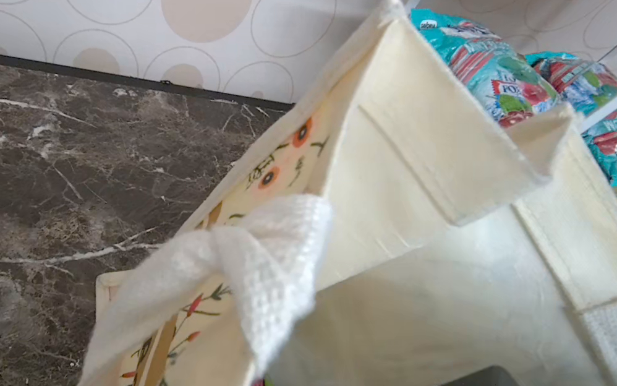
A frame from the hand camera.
Operator: I'd like the distance from the camera to the spot at column 277, row 343. Answer in a sentence.
Robot: The z-distance from the camera to the spot at column 277, row 343 is 73 millimetres.
Operator: depth of the spot at column 31, row 103
Answer in a sentence.
Robot: Measured from the camera, the spot at column 31, row 103 is 375 millimetres away.
Operator: Along the viewing direction, how far away is the spot at column 313, row 213? Answer in a sentence.
Robot: The spot at column 313, row 213 has a depth from the camera of 88 millimetres.
Operator: Which is more close to camera, the spot at column 61, row 222 or the spot at column 110, row 45? Answer in a sentence.
Robot: Of the spot at column 61, row 222 and the spot at column 110, row 45, nearest the camera position is the spot at column 61, row 222.
Operator: Nearer to camera: the spot at column 212, row 109, or the spot at column 133, row 189? Answer in a sentence.
Robot: Between the spot at column 212, row 109 and the spot at column 133, row 189, the one more in the foreground is the spot at column 133, row 189.
Operator: Could you tell me how far apart the spot at column 110, row 45 and the spot at column 313, row 213 really are? Answer in a sentence.
Robot: The spot at column 110, row 45 and the spot at column 313, row 213 sit about 467 millimetres from each other.
Operator: Could you work out the distance between the spot at column 133, row 189 and the spot at column 31, row 103? Answer in a sentence.
Robot: The direct distance between the spot at column 133, row 189 and the spot at column 31, row 103 works out to 141 millimetres.
